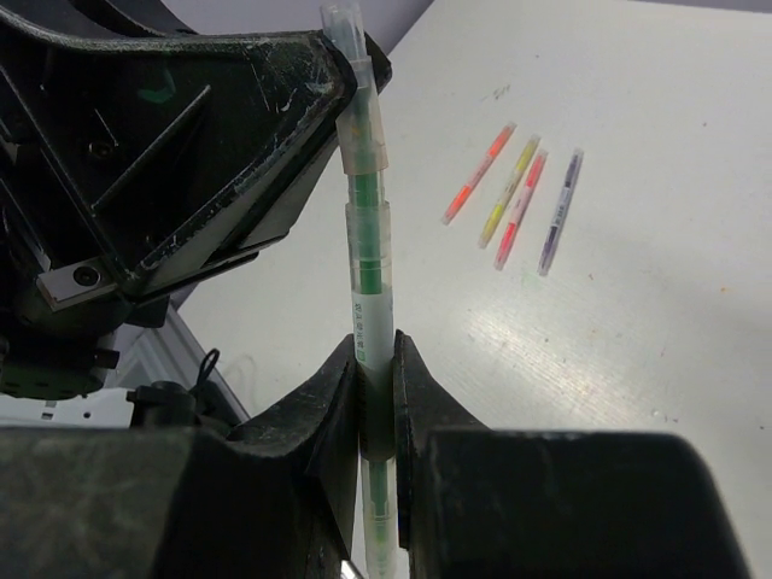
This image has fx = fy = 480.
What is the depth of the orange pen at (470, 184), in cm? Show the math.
Physical size ≈ 15.0 cm
Opposite edges: (444, 223), (511, 125)
Size in pixels = √((511 - 444)² + (223 - 125)²) = 119 px
Depth = focal length × physical size / size in pixels = 480 × 15.0 / 119 = 60.5 cm
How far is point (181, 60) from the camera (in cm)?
11.0
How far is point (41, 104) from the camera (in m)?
0.13
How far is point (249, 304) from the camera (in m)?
0.68
